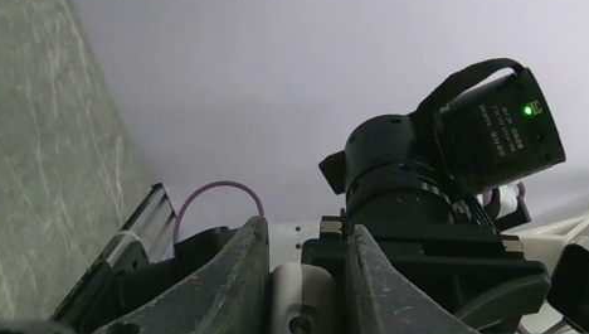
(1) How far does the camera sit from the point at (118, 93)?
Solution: 78.1 centimetres
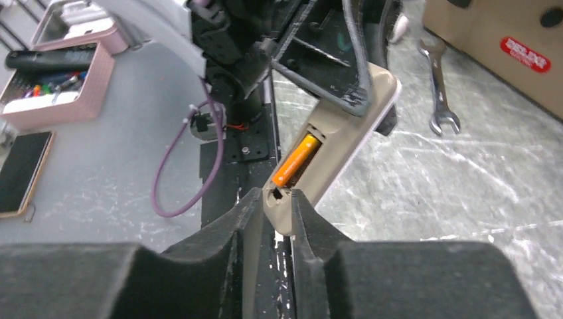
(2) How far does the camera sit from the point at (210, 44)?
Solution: 32.8 centimetres
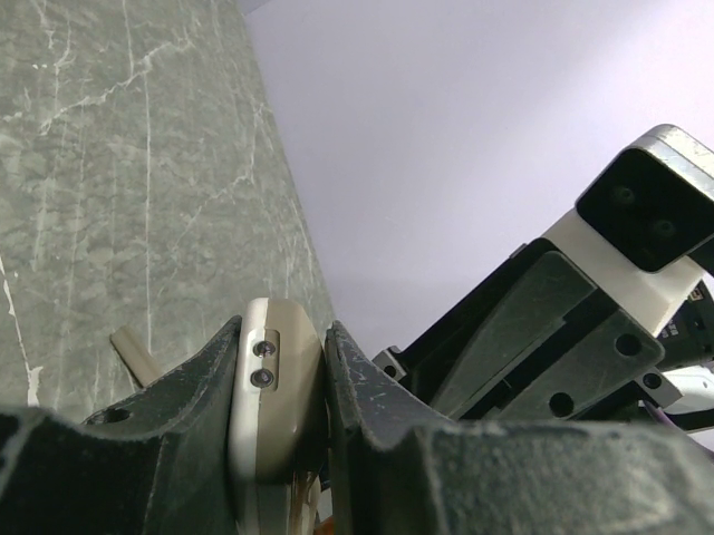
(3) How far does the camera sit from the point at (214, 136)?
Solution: 61.1 centimetres
